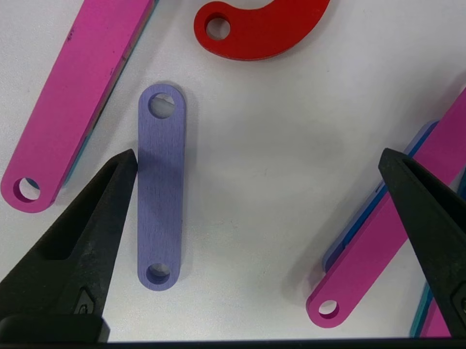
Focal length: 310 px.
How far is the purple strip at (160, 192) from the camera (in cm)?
13.1
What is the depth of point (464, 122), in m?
0.130
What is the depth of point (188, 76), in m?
0.127
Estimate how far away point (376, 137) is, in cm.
14.0
